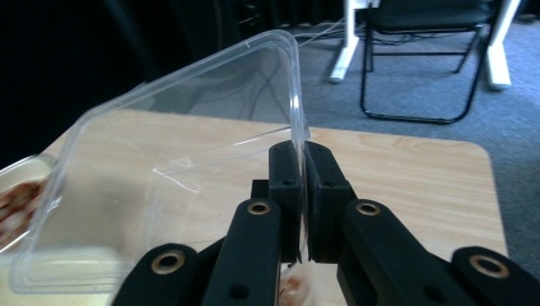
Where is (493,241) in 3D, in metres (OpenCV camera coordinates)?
(0.241, 0.096, 0.296)

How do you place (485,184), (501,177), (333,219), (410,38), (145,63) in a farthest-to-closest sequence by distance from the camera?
(410,38)
(145,63)
(501,177)
(485,184)
(333,219)

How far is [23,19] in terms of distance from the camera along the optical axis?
1.130m

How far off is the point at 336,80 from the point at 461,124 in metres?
0.645

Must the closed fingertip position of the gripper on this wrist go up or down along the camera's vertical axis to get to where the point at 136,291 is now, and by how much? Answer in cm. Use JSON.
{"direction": "down", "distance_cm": 1.9}

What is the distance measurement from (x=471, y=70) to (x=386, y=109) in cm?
50.3

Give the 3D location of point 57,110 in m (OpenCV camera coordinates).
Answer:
(-1.007, -0.202, 1.307)

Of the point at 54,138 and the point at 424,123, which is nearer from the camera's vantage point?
the point at 424,123

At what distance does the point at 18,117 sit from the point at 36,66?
233 mm

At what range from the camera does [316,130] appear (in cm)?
46.5

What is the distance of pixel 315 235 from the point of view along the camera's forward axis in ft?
0.269

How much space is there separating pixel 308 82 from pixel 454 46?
839 millimetres

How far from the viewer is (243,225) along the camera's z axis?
0.219 feet

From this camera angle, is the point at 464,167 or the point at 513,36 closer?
the point at 464,167

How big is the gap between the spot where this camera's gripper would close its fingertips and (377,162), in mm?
319

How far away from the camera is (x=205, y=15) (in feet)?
4.481

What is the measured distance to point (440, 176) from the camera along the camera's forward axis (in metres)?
0.361

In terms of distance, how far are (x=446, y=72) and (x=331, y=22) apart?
3.020 feet

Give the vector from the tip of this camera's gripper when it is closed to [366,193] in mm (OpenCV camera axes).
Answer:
(119, 47, 255)

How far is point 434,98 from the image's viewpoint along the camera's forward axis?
1.311 m

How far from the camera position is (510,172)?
3.305 feet

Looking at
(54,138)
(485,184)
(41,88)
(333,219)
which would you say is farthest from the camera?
(54,138)

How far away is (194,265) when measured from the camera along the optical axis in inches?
2.20

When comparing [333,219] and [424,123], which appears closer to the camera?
[333,219]

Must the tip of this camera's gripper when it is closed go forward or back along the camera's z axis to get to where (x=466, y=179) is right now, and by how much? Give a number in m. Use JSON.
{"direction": "forward", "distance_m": 0.238}

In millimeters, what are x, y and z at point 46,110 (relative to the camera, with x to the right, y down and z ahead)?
(-1026, -195, 1263)

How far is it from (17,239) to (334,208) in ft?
1.172
